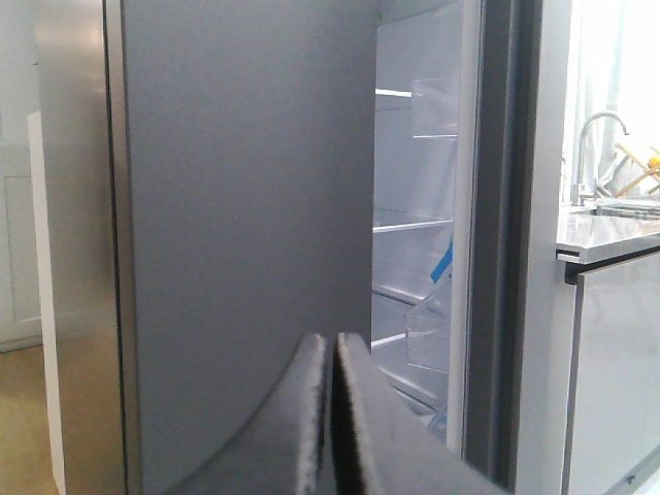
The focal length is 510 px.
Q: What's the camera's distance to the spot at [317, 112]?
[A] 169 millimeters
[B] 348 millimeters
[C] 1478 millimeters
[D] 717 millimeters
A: D
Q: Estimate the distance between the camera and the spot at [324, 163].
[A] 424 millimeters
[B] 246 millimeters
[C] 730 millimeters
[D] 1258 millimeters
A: C
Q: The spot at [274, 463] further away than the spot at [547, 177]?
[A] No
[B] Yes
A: A
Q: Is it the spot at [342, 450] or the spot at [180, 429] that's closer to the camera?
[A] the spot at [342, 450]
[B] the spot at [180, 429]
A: A
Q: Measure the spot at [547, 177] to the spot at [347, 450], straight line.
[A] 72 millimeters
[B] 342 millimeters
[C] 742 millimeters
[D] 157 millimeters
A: C
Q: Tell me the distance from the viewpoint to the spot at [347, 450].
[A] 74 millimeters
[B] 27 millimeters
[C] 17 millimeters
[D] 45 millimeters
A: A
